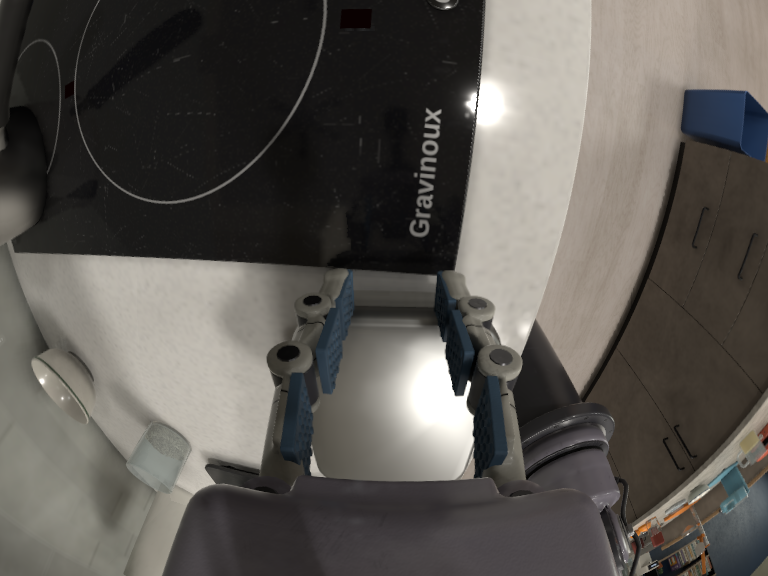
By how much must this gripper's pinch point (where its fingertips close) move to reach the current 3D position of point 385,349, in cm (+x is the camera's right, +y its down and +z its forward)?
(-0.4, 2.2, 2.0)

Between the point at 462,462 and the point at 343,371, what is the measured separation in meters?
0.122

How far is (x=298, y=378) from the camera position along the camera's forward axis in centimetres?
8.7

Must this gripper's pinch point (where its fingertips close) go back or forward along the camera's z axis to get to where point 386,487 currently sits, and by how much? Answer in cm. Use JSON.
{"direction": "back", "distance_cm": 9.0}

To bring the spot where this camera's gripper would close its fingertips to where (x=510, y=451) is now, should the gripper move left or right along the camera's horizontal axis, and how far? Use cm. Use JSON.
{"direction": "right", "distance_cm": 2.7}

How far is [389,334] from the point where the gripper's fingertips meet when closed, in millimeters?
21

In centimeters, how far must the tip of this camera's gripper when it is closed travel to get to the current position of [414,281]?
6.5

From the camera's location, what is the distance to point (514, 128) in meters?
0.151

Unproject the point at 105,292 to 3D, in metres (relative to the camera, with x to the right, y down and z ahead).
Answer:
(-0.266, 0.004, 0.218)

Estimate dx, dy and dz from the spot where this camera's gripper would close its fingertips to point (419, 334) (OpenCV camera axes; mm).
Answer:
(13, 13, 15)

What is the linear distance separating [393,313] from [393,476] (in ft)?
0.475

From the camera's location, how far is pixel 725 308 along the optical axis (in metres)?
0.627

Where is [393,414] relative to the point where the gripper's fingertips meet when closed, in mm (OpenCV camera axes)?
(1, 67, 42)

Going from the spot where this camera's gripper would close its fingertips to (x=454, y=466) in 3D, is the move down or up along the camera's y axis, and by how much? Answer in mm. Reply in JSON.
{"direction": "down", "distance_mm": 124}

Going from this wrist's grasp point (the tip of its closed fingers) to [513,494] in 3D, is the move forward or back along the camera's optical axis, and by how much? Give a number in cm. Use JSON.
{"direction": "back", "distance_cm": 8.7}

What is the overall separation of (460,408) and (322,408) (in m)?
0.084

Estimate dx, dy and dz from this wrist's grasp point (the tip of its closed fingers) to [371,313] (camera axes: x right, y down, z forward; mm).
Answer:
(-11, 3, 18)

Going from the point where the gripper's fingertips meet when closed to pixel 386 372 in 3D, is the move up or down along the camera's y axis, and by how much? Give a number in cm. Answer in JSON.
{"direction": "down", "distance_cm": 3.6}

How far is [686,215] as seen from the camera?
82.5 centimetres

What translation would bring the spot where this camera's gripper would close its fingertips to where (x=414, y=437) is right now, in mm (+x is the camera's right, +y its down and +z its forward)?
(15, 89, 51)
